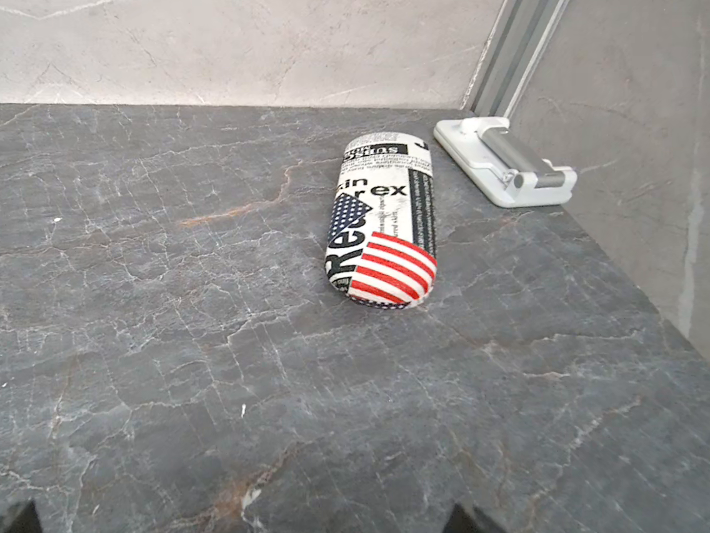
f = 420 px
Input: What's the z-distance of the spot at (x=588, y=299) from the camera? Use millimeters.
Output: 301 millimeters
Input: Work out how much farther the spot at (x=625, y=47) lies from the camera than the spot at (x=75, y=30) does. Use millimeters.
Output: 81 millimeters
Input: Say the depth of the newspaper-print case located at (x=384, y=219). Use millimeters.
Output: 257 millimeters
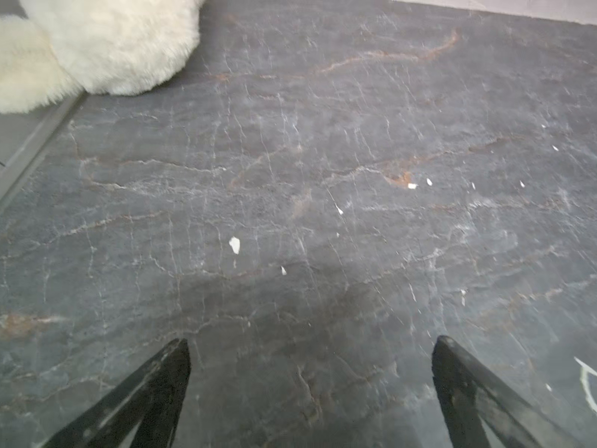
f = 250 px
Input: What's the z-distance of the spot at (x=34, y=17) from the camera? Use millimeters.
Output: 162 millimeters
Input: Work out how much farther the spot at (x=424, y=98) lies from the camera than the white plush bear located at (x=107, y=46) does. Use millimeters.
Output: 54 millimeters
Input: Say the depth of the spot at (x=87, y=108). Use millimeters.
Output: 203 millimeters
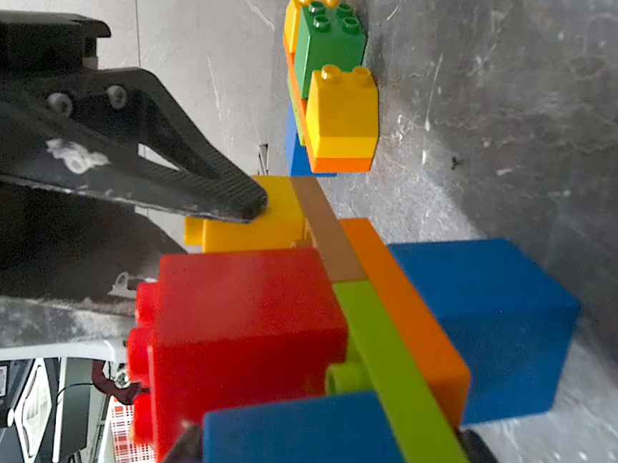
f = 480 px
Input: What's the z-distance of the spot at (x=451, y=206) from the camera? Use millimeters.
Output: 171 millimeters
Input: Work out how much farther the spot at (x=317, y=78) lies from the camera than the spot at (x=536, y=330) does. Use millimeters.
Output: 124 millimeters
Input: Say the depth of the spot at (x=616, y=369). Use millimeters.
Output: 104 millimeters
